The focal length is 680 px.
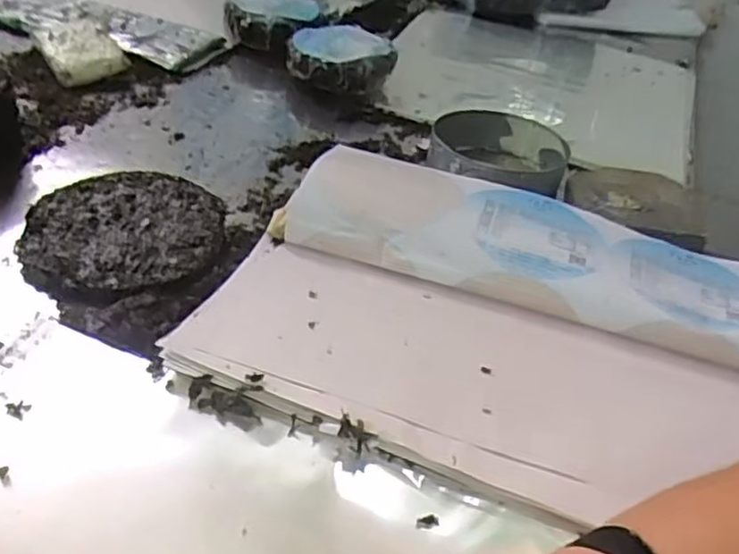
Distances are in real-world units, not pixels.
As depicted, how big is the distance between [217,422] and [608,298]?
1.248ft

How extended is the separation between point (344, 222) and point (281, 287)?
0.105 meters

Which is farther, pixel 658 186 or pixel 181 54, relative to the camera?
pixel 181 54

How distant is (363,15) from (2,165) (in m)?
0.809

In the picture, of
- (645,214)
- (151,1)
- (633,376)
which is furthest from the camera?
(151,1)

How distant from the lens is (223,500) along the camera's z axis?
1.591 feet

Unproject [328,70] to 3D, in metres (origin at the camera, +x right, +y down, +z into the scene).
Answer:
(-0.062, -0.311, 1.030)

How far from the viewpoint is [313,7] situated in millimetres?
1189

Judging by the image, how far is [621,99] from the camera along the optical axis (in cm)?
133.0

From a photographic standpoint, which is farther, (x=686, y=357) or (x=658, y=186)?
(x=658, y=186)

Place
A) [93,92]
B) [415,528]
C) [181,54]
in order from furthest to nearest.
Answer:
[181,54] → [93,92] → [415,528]

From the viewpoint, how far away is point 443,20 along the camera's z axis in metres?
1.406

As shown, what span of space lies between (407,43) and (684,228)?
2.159ft

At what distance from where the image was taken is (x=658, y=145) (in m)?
1.429

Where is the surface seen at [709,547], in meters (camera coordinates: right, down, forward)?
(0.158, 0.125, 0.318)

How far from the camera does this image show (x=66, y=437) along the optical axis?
1.658ft

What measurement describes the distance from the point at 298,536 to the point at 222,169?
0.510m

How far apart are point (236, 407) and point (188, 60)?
715 millimetres

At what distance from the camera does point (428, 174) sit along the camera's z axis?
781mm

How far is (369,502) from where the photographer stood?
49.6 centimetres

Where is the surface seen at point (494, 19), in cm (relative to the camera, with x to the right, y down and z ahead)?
(27.5, -56.6, 150.4)

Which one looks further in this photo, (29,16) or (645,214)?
(29,16)

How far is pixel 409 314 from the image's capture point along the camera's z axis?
0.632 meters
